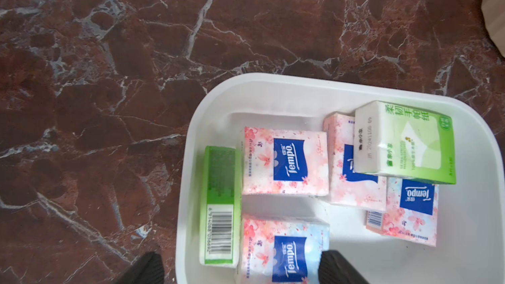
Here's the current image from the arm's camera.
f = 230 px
Q: Looking at the green packet at (220, 210), how wide is it?
A: approximately 2.7 cm
